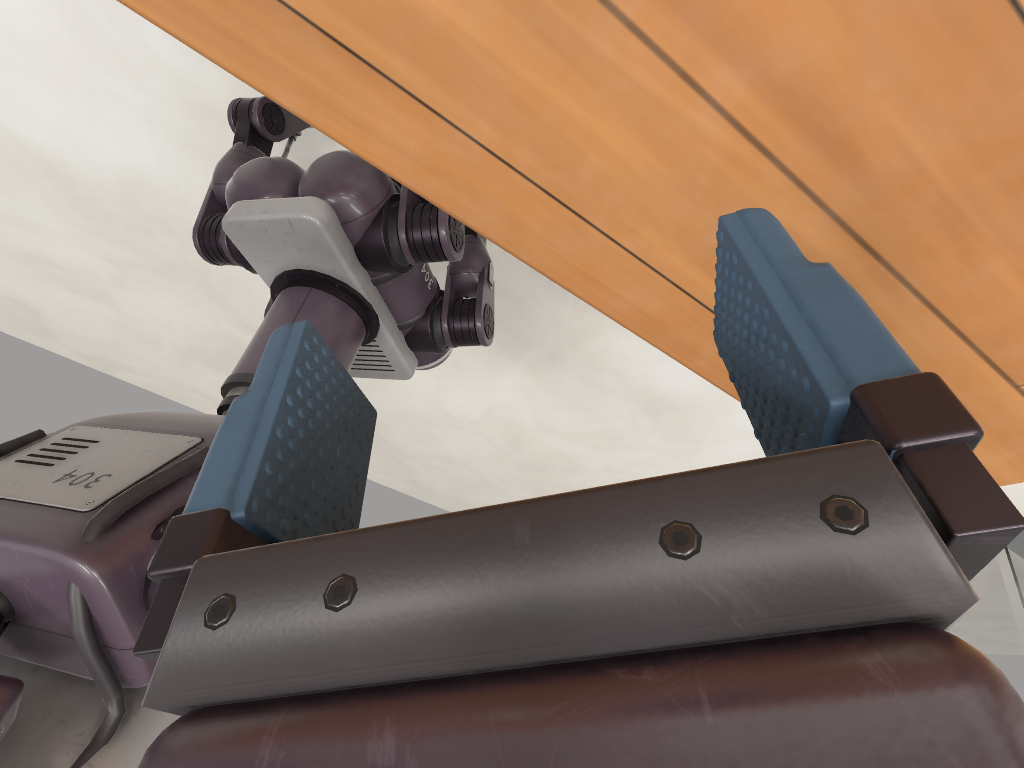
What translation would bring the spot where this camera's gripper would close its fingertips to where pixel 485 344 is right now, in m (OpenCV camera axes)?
(-0.054, -0.064, 0.891)

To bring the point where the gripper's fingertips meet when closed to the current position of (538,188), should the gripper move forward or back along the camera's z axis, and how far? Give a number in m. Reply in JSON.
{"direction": "forward", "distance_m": 0.296}

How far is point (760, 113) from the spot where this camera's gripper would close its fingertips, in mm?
316

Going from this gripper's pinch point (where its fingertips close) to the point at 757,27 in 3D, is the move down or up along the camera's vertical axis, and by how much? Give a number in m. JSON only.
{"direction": "up", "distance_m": 0.196}

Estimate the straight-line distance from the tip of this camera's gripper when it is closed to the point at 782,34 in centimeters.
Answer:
30.5

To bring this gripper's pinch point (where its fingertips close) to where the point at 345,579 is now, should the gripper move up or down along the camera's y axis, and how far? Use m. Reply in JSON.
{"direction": "down", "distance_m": 0.039}

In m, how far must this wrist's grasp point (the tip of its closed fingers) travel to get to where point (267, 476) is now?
0.066

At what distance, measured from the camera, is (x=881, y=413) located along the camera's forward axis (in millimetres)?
69

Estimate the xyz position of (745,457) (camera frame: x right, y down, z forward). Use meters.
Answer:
(1.010, 0.318, 2.247)

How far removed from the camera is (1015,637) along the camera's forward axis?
348.7 cm

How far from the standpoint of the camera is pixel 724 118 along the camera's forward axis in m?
0.352

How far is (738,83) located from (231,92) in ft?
4.515

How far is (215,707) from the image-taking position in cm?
6.4

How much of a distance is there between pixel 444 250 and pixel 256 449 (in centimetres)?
76.7

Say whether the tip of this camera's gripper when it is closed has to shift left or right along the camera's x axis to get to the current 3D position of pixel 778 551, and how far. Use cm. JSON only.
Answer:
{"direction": "right", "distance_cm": 2.7}

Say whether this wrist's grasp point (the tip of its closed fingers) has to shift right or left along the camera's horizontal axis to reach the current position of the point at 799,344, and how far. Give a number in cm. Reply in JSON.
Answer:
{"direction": "right", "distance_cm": 4.4}

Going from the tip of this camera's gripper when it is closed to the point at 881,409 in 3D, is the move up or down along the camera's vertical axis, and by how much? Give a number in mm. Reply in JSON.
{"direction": "down", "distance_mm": 17}

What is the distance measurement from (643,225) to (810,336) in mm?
380

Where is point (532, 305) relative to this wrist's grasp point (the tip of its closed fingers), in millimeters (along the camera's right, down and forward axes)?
(66, -245, 1582)

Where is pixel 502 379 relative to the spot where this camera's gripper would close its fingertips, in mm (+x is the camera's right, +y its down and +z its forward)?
(-41, -5, 1989)
